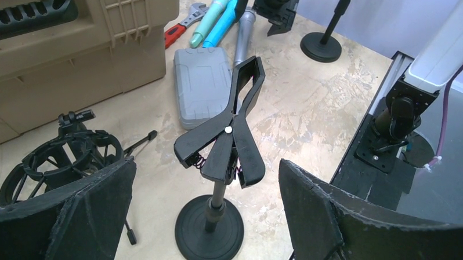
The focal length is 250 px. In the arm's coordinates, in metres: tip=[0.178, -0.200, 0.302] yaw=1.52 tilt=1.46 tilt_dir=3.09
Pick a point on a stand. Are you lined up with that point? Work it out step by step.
Stand: pixel (209, 231)
Going straight down, the gripper lands at: (207, 163)
Offset right in the image ≈ 0.007 m
Offset up in the image ≈ 0.019 m (as if seen from straight overhead; perspective puts the point's pixel below the landing spot)
Image right, in the arm's axes = (cos(yaw), sin(yaw)) = (cos(1.52), sin(1.52)) = (0.051, 0.999)
Image up, in the arm's axes = (-sin(yaw), cos(yaw)) = (-0.999, 0.051)
Move = offset right * image right + offset up * image up = 0.007 * (0.051, 0.999) + 0.019 * (-0.999, 0.051) = (-0.019, 0.008) m
Target = tip + move = (0.178, -0.200) + (-0.019, 0.008) = (0.159, -0.192) m
Distance to move = sqrt((-0.019)^2 + 0.008^2) = 0.021 m
Lined up (within 0.02 m)? 0.021 >= 0.02, so no
